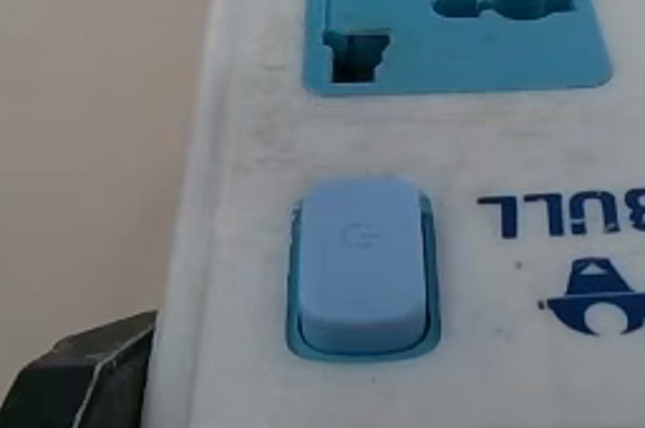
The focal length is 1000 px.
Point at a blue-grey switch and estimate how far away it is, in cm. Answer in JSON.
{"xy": [364, 255], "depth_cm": 8.2}
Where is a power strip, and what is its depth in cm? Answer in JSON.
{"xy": [487, 351], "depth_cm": 7.9}
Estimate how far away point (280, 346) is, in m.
0.079
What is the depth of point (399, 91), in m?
0.101
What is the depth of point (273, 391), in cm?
7.6
